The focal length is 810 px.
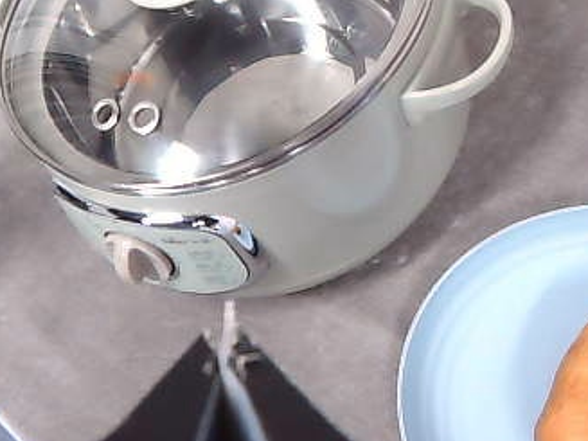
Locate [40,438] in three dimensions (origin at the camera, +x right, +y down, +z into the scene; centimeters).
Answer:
(-14.9, 12.8, 47.0)

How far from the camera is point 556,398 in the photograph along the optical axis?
0.358 m

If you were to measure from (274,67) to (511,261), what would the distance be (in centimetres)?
20.4

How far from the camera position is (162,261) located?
1.323ft

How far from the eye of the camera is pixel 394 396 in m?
0.430

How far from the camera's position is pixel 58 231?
1.774 ft

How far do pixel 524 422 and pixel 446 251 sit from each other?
0.102 metres

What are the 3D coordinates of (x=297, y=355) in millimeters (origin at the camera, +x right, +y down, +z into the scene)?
(2, 75, 454)

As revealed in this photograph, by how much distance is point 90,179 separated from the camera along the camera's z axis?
38.8 cm

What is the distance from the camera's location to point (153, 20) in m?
0.500

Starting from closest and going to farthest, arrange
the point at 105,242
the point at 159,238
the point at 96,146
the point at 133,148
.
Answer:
the point at 159,238 < the point at 105,242 < the point at 96,146 < the point at 133,148

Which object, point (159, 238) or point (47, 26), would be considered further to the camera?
point (47, 26)

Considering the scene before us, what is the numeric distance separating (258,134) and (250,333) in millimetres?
129

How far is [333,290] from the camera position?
1.533ft

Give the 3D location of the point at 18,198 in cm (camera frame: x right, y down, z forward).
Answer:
(-19.6, -1.5, 56.5)

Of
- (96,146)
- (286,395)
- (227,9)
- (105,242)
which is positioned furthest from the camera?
(227,9)

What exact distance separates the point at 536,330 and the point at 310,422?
1.131 ft

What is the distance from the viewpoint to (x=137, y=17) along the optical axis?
0.491 meters

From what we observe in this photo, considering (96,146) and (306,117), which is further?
(306,117)

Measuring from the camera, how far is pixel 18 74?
43.8cm

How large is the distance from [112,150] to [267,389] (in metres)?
0.378

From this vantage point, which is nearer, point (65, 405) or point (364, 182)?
point (364, 182)

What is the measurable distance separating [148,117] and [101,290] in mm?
114
